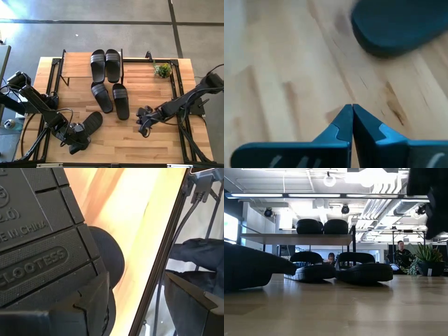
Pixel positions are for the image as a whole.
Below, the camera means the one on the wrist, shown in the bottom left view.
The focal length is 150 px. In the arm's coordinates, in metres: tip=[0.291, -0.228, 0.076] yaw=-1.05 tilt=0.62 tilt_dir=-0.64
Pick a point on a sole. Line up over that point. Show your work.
Sole: at (26, 238)
Going straight down, the gripper lands at: (106, 267)
Gap right in the image ≈ -0.067 m
Gap up in the image ≈ 0.030 m
Image right, in the arm's axes = (cos(yaw), sin(yaw)) = (cos(-1.05), sin(-1.05)) = (0.498, -0.867)
Image up, in the arm's axes = (-sin(yaw), cos(yaw)) = (0.867, 0.498)
Move = gap right · image right + gap up · image up = -0.067 · (0.498, -0.867) + 0.030 · (0.867, 0.498) = (-0.007, 0.073) m
Goal = tip + move = (0.291, -0.228) + (-0.007, 0.073) = (0.284, -0.155) m
Distance to move = √((-0.007)² + 0.073²) = 0.073 m
Lined up before moving (within 0.02 m)? 0.073 ≥ 0.02, so no
